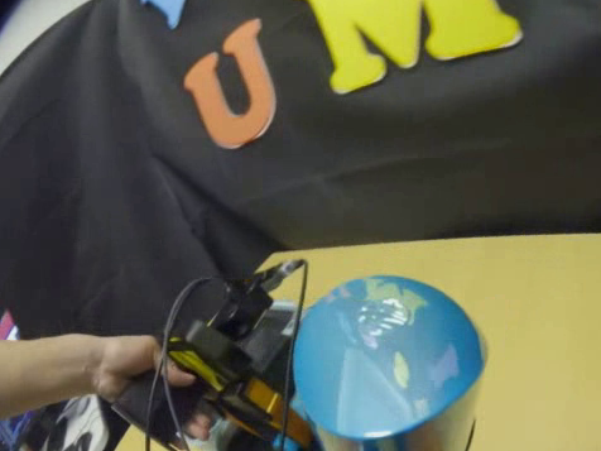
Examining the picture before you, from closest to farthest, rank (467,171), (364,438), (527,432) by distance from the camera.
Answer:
1. (364,438)
2. (527,432)
3. (467,171)

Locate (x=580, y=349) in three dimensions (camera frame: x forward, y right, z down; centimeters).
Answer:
(41.3, 35.0, 16.2)

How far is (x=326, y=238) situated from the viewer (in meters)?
1.03

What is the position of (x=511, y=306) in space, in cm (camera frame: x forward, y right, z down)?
(54.9, 31.3, 12.6)

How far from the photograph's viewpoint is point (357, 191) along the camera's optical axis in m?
0.90

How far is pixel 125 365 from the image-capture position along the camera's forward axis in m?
0.35

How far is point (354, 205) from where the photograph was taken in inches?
36.47

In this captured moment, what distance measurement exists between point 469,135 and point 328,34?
34.6 centimetres

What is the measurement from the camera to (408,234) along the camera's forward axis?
906 mm

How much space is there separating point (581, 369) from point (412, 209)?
0.53m

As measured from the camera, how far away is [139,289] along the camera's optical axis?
1146 mm

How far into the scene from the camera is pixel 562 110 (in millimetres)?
585

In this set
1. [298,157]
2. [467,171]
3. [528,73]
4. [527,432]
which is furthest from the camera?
[298,157]

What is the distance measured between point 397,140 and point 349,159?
119mm

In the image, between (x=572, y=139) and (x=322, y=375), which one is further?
(x=572, y=139)

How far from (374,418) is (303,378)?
1.6cm

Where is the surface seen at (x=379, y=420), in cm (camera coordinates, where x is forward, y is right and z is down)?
(5.5, 1.1, 3.3)

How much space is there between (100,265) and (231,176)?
47.5 centimetres

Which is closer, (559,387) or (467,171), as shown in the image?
(559,387)

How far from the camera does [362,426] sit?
0.06 m

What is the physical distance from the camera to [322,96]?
0.81 meters

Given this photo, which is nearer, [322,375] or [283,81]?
[322,375]

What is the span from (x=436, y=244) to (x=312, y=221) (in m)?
0.32
